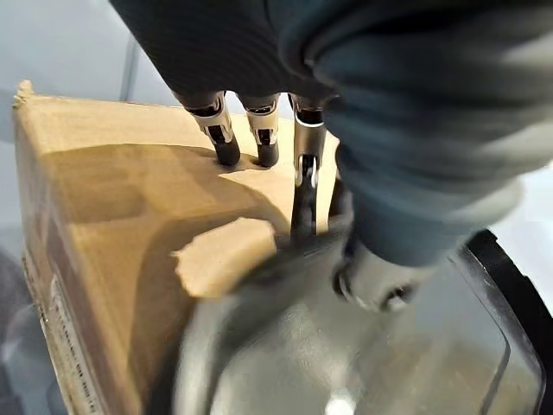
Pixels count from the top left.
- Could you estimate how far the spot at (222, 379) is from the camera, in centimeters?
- 9.4 centimeters
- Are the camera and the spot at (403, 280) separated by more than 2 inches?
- yes
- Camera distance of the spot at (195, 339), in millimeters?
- 98 millimeters
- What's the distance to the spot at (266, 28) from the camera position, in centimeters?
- 6.1 centimeters
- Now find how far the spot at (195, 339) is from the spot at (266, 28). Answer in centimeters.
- 9.8 centimeters
